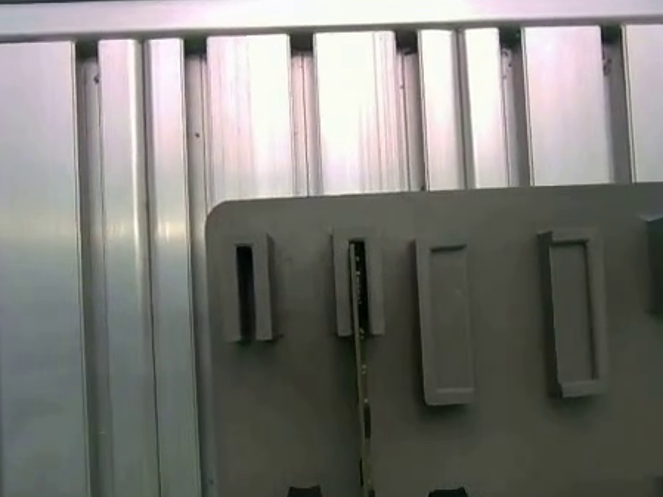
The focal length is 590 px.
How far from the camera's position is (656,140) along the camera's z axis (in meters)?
0.225

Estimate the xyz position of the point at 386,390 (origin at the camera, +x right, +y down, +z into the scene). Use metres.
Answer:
(0.019, 0.050, 0.204)

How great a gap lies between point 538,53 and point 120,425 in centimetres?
21.0

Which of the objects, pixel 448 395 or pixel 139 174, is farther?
pixel 139 174

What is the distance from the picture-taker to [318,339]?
0.675 ft

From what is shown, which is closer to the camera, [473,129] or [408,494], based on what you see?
[408,494]

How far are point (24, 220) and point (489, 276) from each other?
6.72 inches

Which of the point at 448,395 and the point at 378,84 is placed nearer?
the point at 448,395

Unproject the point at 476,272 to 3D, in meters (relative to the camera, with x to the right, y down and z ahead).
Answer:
(0.052, 0.009, 0.209)

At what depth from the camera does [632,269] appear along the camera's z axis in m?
0.211

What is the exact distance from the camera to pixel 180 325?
0.700 ft

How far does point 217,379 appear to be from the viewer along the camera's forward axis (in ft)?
0.672

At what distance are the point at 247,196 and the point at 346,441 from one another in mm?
96

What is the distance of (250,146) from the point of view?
0.221 meters

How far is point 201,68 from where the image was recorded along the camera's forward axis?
9.02 inches

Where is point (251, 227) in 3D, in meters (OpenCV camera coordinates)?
(-0.028, -0.007, 0.209)

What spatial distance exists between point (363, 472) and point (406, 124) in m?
0.127

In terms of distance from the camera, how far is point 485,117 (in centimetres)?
22.4

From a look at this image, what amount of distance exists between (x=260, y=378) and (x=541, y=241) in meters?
0.111

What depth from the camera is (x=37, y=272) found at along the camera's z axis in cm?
21.4
